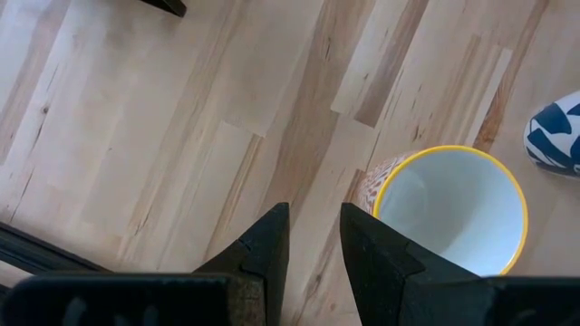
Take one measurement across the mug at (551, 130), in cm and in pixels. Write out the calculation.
Actual span ≈ 5.7 cm
Edge pixels: (551, 103), (551, 171)
Apparent span = 171 − 103 = 68 px
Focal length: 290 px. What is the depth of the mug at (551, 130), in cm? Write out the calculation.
Depth = focal length × actual span ÷ apparent span = 290 × 5.7 ÷ 68 = 24.3 cm
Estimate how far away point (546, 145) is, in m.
0.23
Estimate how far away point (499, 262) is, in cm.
16.7
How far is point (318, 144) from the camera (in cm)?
26.8
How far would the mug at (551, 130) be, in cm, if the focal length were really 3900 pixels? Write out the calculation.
Depth = focal length × actual span ÷ apparent span = 3900 × 5.7 ÷ 68 = 326.9 cm
